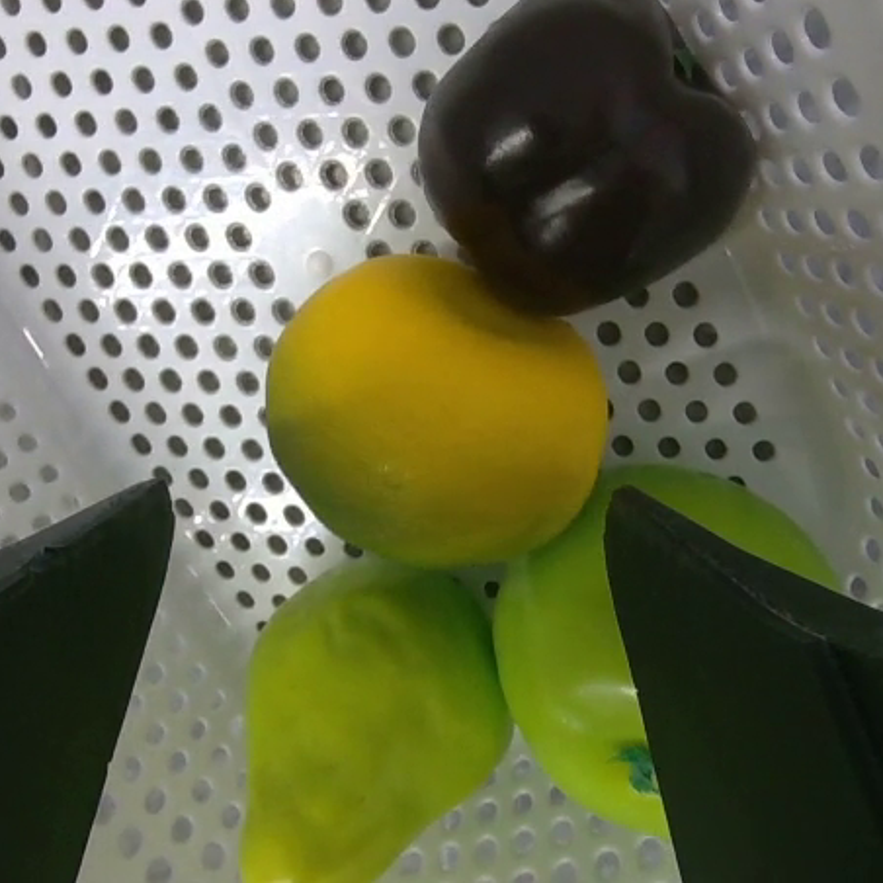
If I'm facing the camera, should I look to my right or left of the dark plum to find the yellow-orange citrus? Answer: right
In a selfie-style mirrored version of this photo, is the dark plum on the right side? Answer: no
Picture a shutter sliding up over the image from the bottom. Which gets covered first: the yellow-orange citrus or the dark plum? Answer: the yellow-orange citrus
